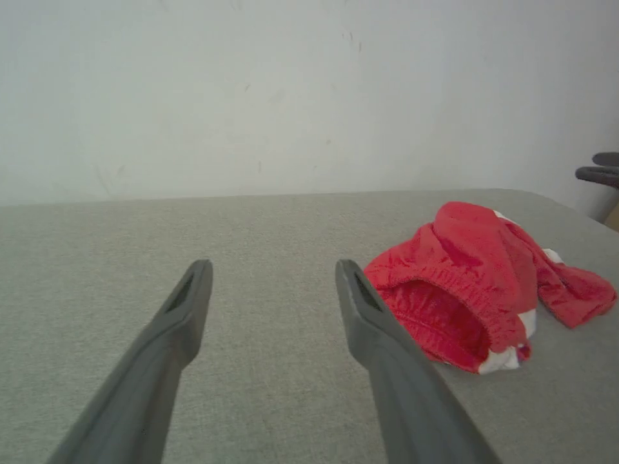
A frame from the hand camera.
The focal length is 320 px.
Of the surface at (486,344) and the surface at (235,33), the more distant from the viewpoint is the surface at (235,33).
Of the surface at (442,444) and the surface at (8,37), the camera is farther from the surface at (8,37).
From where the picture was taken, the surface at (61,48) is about 0.386 m away.
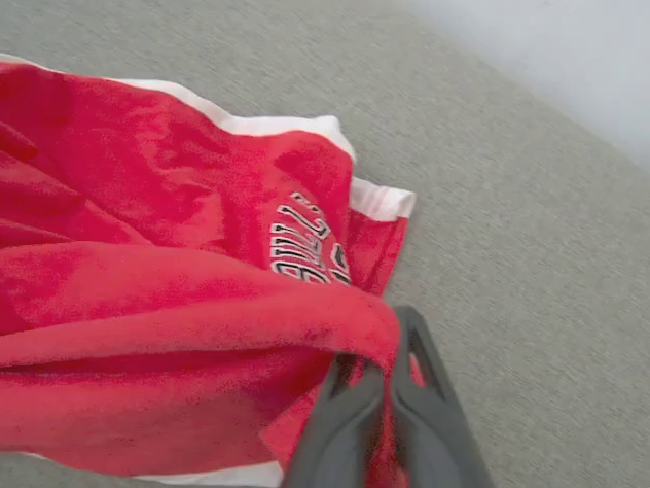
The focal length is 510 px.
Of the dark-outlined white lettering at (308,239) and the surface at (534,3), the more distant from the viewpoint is the surface at (534,3).
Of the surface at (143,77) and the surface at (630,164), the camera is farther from the surface at (630,164).
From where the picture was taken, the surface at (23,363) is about 0.167 m away.
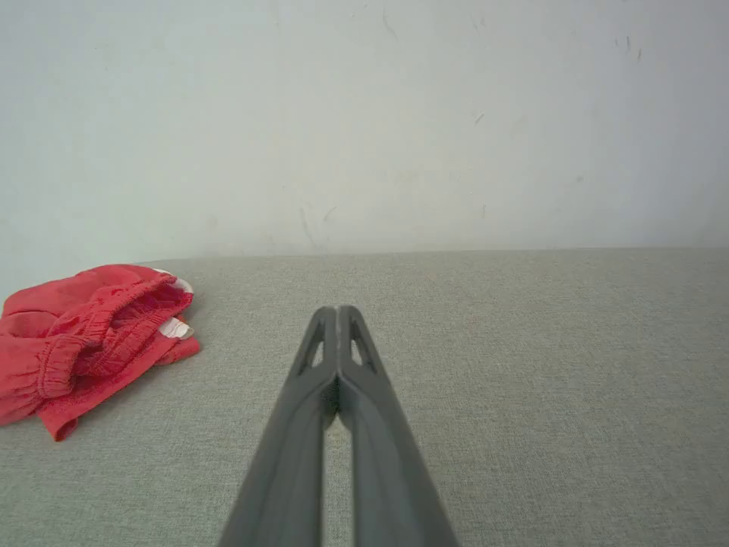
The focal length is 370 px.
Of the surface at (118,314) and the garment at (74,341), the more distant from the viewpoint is the surface at (118,314).
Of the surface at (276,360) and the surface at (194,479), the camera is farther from the surface at (276,360).
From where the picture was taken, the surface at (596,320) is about 0.323 m away.
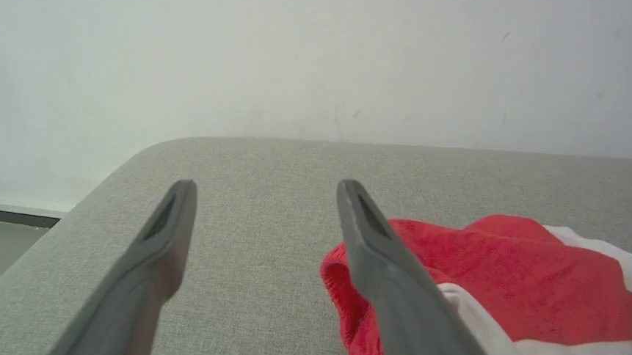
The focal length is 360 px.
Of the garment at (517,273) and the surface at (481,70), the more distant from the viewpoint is the surface at (481,70).
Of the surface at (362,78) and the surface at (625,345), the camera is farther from the surface at (362,78).
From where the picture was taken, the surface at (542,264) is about 0.203 m away.
